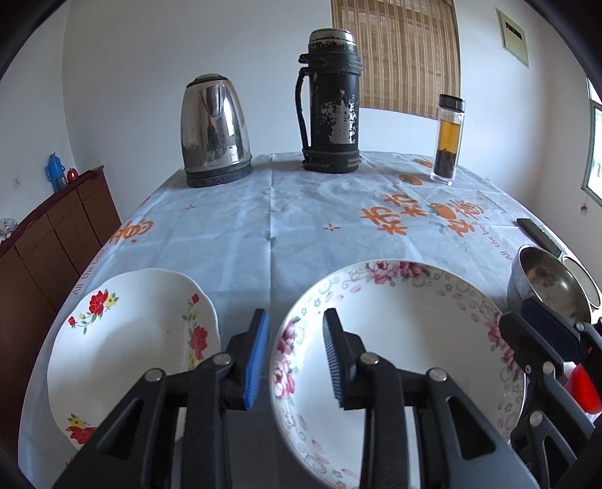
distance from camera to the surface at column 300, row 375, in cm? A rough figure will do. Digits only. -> 13
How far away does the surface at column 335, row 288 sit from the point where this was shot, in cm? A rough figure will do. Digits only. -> 16
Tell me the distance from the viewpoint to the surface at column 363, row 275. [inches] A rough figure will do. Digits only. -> 7
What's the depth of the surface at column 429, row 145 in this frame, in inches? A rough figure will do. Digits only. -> 62
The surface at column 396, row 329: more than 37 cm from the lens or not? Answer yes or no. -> No
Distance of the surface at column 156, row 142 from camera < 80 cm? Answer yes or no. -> No
